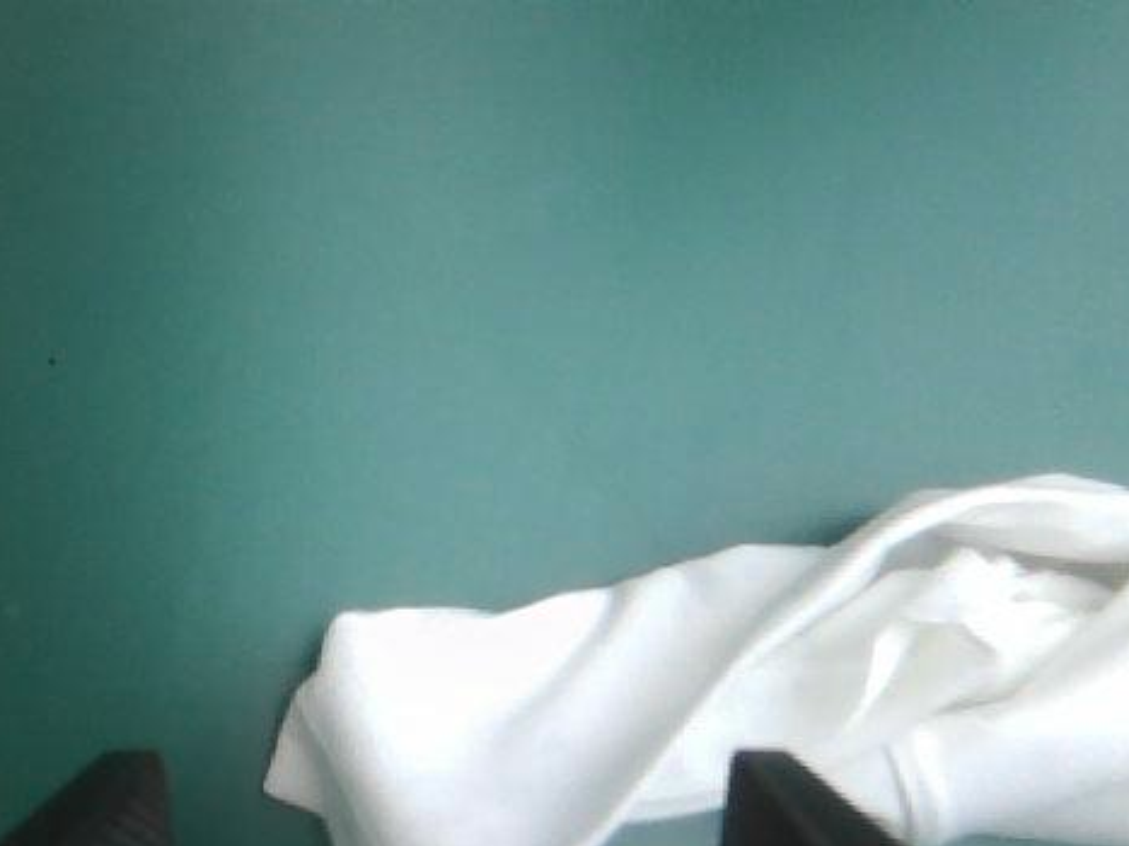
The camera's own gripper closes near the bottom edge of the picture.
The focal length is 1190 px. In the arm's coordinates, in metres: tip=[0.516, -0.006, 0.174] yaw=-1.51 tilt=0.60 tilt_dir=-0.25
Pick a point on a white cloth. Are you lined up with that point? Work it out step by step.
White cloth: at (999, 658)
Going straight down, the gripper lands at: (367, 812)
Offset right in the image: about 0.100 m
Offset up in the image: about 0.021 m
Image right, in the arm's axes = (cos(yaw), sin(yaw)) = (cos(-1.51), sin(-1.51)) = (0.061, -0.998)
Image up, in the arm's axes = (-sin(yaw), cos(yaw)) = (0.998, 0.061)
Move = offset right * image right + offset up * image up = 0.100 * (0.061, -0.998) + 0.021 * (0.998, 0.061) = (0.027, -0.099) m
Target = tip + move = (0.516, -0.006) + (0.027, -0.099) = (0.543, -0.105) m
Distance to move = sqrt(0.027^2 + (-0.099)^2) = 0.103 m
Lined up (within 0.02 m)? 0.103 >= 0.02, so no
